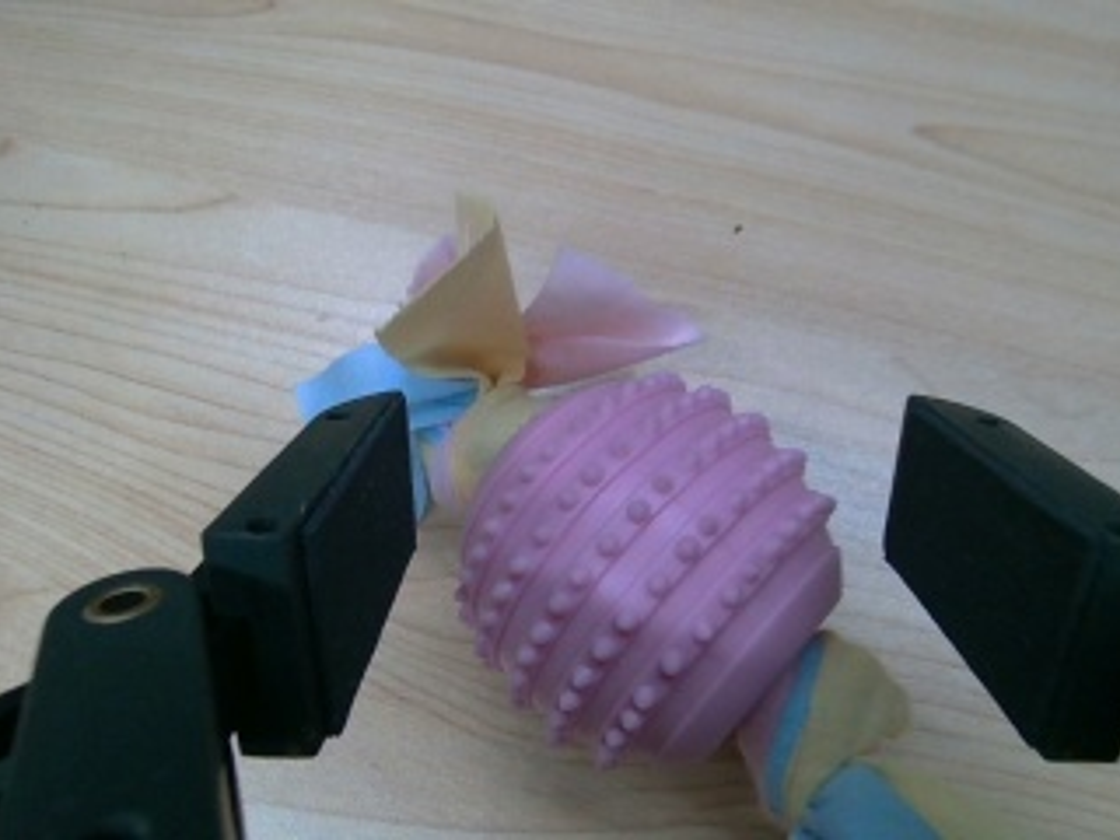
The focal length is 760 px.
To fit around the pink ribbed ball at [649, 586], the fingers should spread 45 millimetres.
